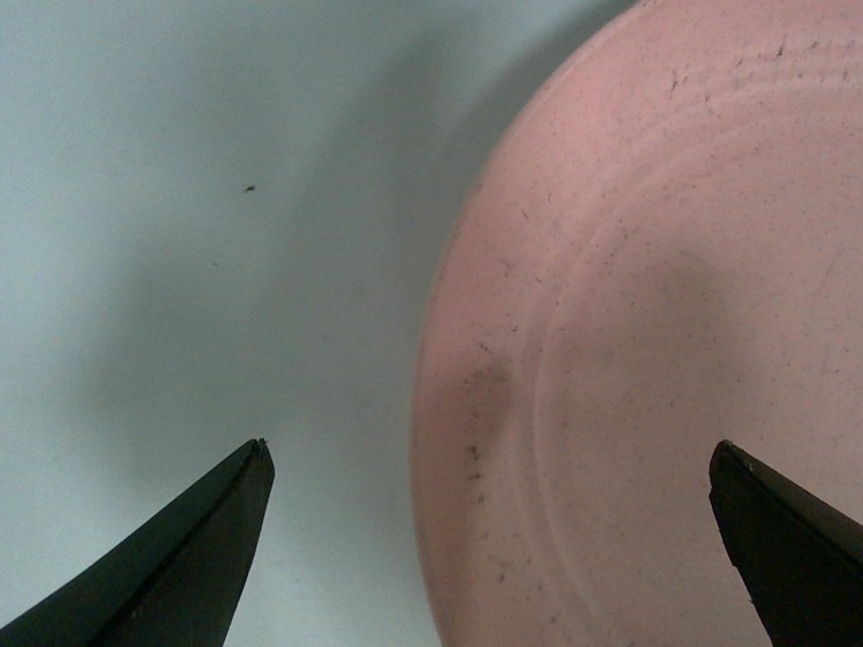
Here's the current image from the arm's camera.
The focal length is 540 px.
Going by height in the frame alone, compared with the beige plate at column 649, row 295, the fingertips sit lower.
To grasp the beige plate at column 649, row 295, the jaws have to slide right.
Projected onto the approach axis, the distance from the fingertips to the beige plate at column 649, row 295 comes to 44 millimeters.
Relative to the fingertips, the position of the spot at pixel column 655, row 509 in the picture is lower.
